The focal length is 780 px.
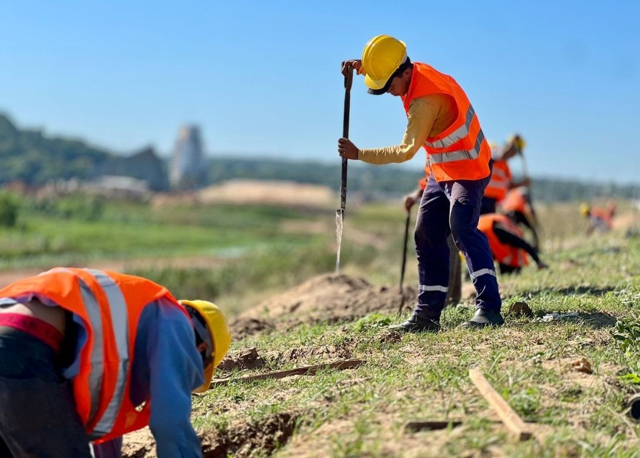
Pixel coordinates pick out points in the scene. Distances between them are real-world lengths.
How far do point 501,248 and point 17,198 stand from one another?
184ft

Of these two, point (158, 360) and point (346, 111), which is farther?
point (346, 111)

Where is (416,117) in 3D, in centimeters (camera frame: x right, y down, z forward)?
(63, -73, 504)

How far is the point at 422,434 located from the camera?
10.7 ft

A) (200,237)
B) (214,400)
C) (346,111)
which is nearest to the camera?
(214,400)

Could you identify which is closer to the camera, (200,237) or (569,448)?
(569,448)

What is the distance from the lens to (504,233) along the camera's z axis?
8.48 meters

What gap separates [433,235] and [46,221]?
176 feet

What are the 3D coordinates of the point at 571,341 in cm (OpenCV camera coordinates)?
(152, 68, 470)

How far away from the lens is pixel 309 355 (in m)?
5.39

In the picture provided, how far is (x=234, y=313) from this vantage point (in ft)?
44.5

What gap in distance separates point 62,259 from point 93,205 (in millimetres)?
29317

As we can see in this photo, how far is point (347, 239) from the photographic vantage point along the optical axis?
36.9m

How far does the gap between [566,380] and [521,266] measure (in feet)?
17.6

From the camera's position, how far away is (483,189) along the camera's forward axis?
536 cm

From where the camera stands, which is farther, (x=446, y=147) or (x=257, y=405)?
(x=446, y=147)

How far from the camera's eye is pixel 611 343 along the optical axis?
465cm

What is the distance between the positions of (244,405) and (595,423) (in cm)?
194

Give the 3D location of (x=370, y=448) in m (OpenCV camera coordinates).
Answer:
(0.21, 0.89, 3.15)

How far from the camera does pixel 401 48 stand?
201 inches

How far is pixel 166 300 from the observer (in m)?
3.24

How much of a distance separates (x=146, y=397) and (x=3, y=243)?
38.2 m

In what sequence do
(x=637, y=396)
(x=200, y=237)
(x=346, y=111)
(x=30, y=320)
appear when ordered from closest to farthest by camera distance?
(x=30, y=320) → (x=637, y=396) → (x=346, y=111) → (x=200, y=237)
